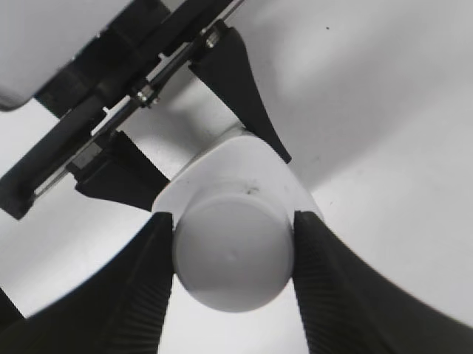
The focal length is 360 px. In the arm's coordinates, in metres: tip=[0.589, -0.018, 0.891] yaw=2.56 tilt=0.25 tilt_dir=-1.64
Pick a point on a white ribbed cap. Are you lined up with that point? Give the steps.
White ribbed cap: at (231, 253)
Where the gripper would land: (234, 239)
Gap right in the image ≈ 0.001 m
Gap up in the image ≈ 0.002 m
Image right, in the arm's axes = (cos(yaw), sin(yaw)) = (cos(2.56), sin(2.56)) = (-0.836, 0.549)
Image up, in the arm's axes = (-sin(yaw), cos(yaw)) = (-0.549, -0.836)
Move = gap right * image right + gap up * image up = 0.001 * (-0.836, 0.549) + 0.002 * (-0.549, -0.836) = (-0.002, -0.001) m
Goal = tip + move = (0.589, -0.018) + (-0.002, -0.001) = (0.587, -0.019) m
Distance to move = sqrt((-0.002)^2 + (-0.001)^2) = 0.002 m
Lined up (within 0.02 m)? 0.002 < 0.02, so yes
